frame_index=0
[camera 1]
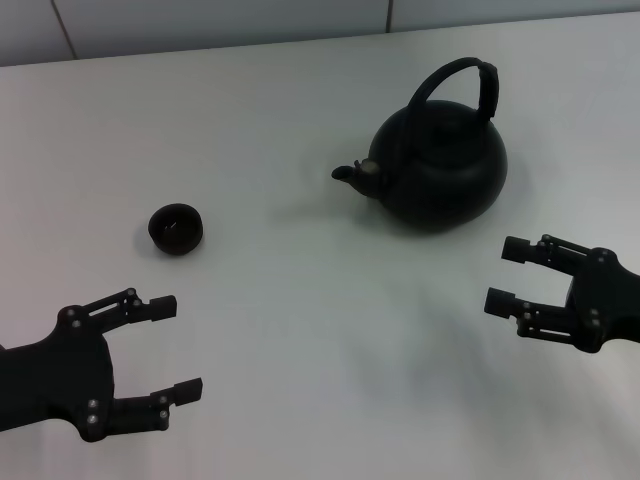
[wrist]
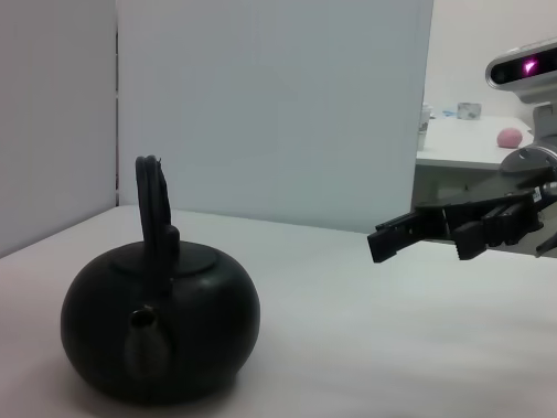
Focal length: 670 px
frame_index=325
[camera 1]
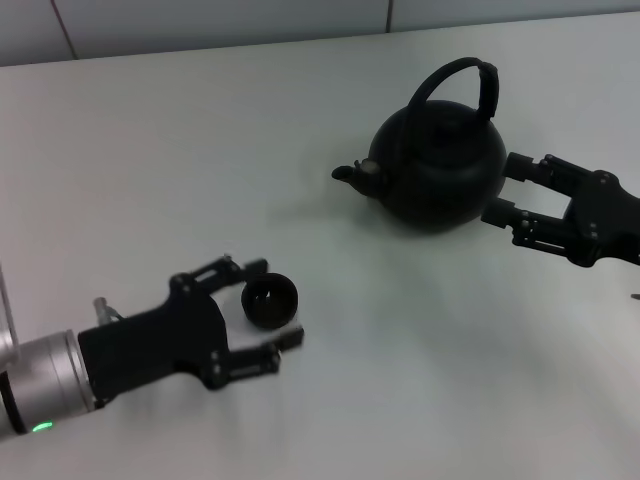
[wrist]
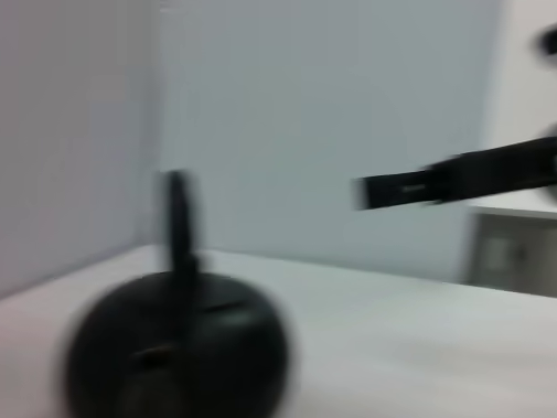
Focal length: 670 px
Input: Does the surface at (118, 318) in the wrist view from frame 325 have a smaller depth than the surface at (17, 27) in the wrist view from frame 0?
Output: yes
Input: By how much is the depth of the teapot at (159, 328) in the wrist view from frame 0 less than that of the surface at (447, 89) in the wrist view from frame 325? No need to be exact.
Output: 37 centimetres
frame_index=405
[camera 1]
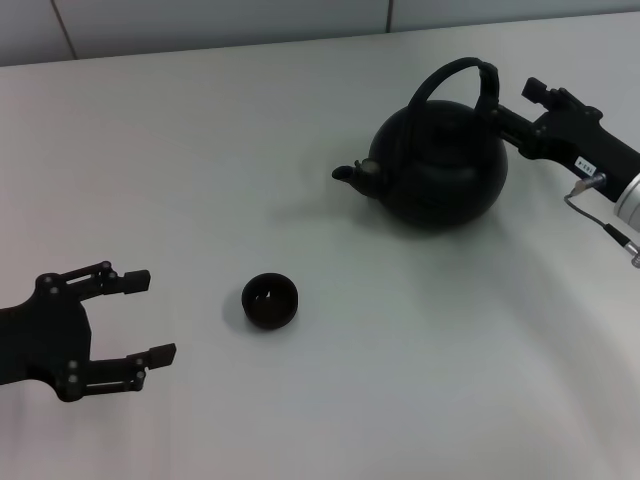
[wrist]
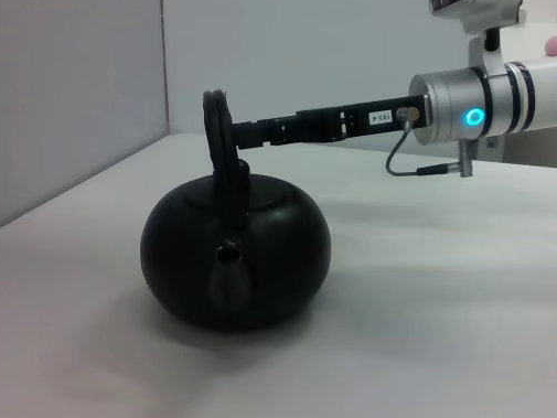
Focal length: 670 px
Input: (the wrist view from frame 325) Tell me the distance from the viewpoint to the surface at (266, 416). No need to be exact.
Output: 36 centimetres
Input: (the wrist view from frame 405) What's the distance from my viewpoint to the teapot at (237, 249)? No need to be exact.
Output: 37 centimetres
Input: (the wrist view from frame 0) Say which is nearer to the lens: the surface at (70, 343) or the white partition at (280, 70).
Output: the surface at (70, 343)
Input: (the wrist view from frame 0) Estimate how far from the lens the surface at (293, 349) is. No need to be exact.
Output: 53 centimetres
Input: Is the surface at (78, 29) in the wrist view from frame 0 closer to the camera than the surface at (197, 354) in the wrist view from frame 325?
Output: no
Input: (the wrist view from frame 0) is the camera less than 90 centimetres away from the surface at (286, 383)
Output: yes
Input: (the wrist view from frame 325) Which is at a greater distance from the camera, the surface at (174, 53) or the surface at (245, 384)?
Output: the surface at (174, 53)
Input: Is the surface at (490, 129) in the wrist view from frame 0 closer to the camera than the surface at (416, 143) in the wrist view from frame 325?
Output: no
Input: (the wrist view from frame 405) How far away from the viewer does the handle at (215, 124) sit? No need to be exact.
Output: 43 centimetres
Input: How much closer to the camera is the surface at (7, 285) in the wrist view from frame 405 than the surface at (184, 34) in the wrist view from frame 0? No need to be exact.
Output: 34 centimetres
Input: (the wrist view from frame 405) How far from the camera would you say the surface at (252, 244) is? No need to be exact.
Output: 42 centimetres
